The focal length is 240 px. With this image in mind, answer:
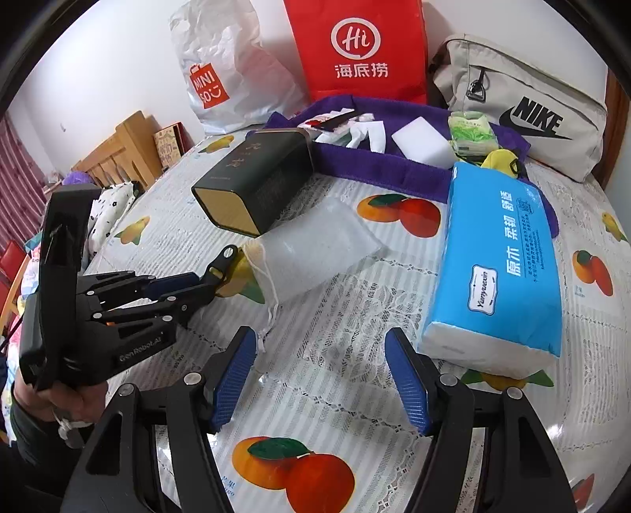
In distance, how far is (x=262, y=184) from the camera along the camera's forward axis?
0.206m

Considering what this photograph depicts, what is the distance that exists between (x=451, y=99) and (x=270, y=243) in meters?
0.403

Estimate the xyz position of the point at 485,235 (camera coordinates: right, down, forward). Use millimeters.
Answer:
(101, -20, 123)

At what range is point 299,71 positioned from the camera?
384 mm

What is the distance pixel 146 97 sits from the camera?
56.0 centimetres

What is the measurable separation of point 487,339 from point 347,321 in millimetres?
98

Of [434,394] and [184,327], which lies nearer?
[434,394]

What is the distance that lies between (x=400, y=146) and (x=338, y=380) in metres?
0.251

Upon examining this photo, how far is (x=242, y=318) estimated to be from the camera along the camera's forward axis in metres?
0.186

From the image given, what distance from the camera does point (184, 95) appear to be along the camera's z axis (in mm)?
546

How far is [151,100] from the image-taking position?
57.1cm

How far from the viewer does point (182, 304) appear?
0.543 ft

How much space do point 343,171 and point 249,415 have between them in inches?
10.08

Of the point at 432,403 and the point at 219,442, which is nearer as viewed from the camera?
the point at 432,403

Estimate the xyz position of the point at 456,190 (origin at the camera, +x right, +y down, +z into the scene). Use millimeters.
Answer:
(101, -58, 154)

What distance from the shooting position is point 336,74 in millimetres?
338

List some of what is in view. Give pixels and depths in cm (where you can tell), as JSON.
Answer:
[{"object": "white sponge", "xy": [423, 143], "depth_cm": 22.1}, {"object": "blue tissue pack", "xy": [501, 261], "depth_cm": 11.0}, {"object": "Nike bag", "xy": [528, 106]}, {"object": "purple towel", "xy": [394, 166], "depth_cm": 22.3}]

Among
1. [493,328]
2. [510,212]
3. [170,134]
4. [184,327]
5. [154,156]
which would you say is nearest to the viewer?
[493,328]
